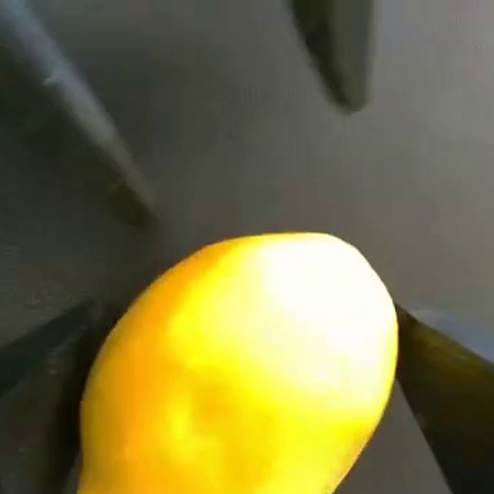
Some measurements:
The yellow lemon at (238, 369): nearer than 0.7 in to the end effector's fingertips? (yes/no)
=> No.
